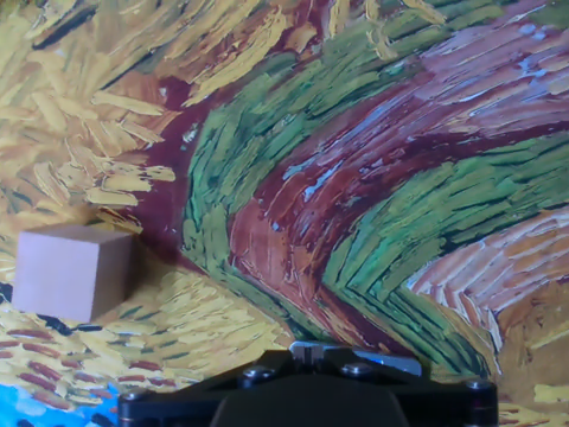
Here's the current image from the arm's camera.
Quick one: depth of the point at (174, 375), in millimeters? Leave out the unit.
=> 452
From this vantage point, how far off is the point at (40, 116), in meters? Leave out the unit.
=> 0.448
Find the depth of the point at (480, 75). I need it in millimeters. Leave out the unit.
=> 404
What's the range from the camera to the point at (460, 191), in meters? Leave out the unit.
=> 0.412
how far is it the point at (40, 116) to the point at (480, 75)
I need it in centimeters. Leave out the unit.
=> 35.1
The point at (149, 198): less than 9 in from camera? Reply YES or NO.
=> NO
